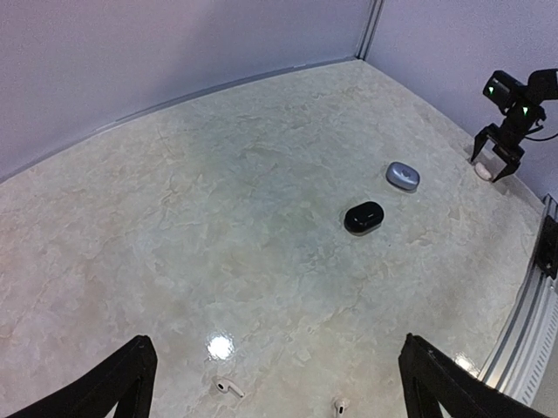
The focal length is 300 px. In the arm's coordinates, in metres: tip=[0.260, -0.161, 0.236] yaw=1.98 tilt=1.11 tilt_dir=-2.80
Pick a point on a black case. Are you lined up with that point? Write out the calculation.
Black case: pixel (364, 217)
Spot straight below the gripper: (244, 389)
Error right in the image ≈ 0.157 m
Error up in the image ≈ 0.231 m
Image right, in the arm's axes = (cos(yaw), sin(yaw)) = (cos(1.98), sin(1.98)) = (-0.398, 0.917)
Image up, in the arm's axes = (-sin(yaw), cos(yaw)) = (-0.917, -0.398)
Move = error right · image right + error up · image up = 0.157 · (-0.398, 0.917) + 0.231 · (-0.917, -0.398) = (-0.274, 0.052) m
Target = tip + move = (0.260, -0.161) + (-0.274, 0.052) = (-0.014, -0.109) m
Length of the move = √((-0.274)² + 0.052²) = 0.279 m
Lined up (within 0.02 m)? 0.279 ≥ 0.02, so no
